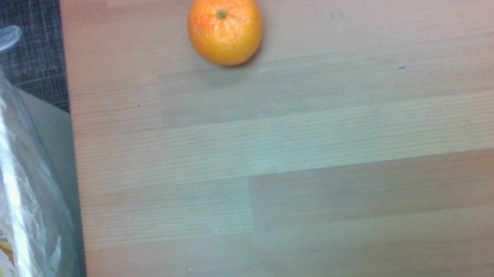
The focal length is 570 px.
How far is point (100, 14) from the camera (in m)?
0.442
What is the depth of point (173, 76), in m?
0.439
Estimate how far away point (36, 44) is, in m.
1.050
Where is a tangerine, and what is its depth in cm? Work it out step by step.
Position in the image: (224, 24)
Edges: (188, 25), (261, 25)
Size in the image = 261 - 188 = 73 px
Real size ≈ 5.3 cm
Distance = focal length · real size / size in the image = 570 · 5.3 / 73 = 41.4 cm
